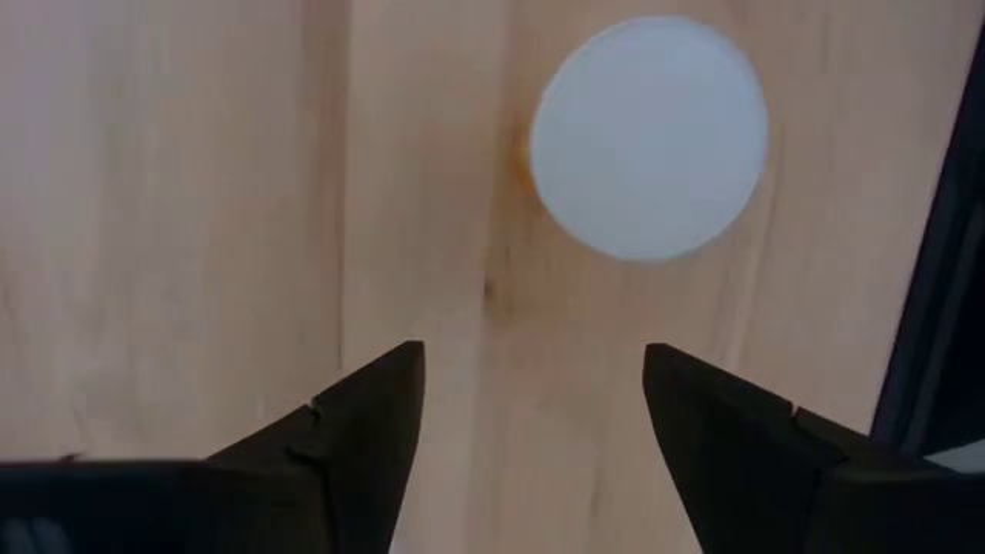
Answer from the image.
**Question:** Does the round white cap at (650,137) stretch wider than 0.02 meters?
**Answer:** Yep.

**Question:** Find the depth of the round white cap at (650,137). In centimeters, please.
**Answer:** 9.6 centimeters.

